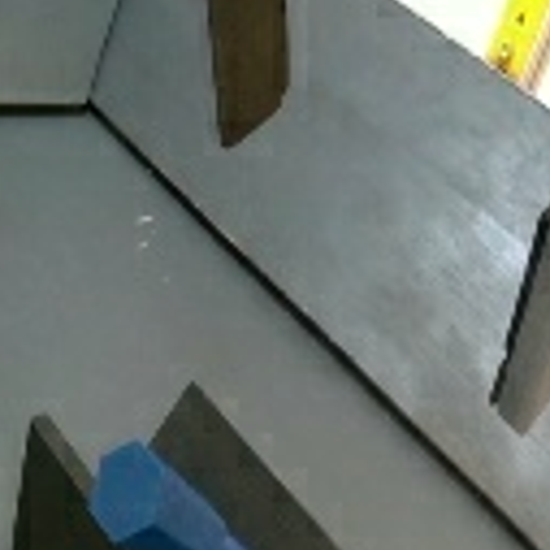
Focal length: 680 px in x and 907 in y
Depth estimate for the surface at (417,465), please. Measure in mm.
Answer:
394 mm
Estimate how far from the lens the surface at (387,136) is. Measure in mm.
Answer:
491 mm
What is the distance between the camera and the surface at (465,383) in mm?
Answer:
411 mm
